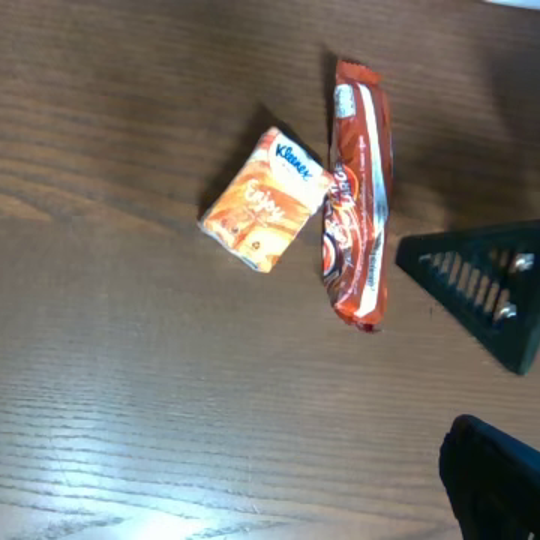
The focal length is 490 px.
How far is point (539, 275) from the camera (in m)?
0.19
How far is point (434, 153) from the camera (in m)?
0.34
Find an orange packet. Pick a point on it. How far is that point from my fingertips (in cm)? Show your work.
Where the fingertips would meet: at (204, 443), depth ≈ 9.5 cm
Orange packet: at (272, 197), depth ≈ 29.0 cm
Forward = object depth - fingertip depth = 29.0 - 9.5 = 19.5 cm
Right of the fingertips ≈ 3.8 cm
Down from the fingertips ≈ -7.7 cm
Total distance = √(forward² + right² + down²) = √(19.5² + 3.8² + (-7.7)²) = 21.3 cm
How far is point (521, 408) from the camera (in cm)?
34.3
